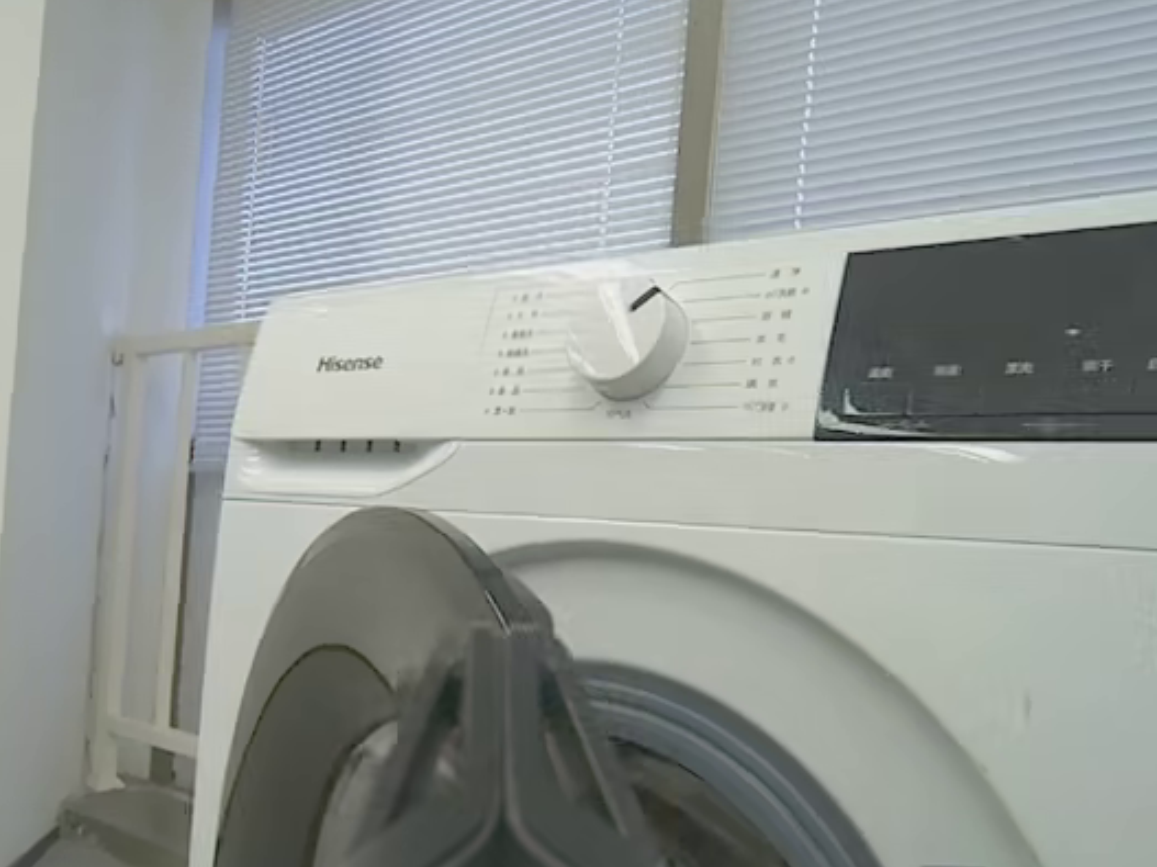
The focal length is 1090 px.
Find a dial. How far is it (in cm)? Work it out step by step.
Location: (628, 330)
Opposite edges: (582, 293), (666, 376)
Span in the image = sqrt((666 - 582)**2 + (376 - 293)**2) = 118 px
Physical span ~ 5.5 cm
Depth = focal length * physical span / span in the image = 1090 * 5.5 / 118 = 50.8 cm
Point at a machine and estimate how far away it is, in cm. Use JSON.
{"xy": [951, 488], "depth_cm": 39.7}
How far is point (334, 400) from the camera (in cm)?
60.2
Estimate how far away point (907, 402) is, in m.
0.412
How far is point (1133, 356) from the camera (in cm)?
36.7
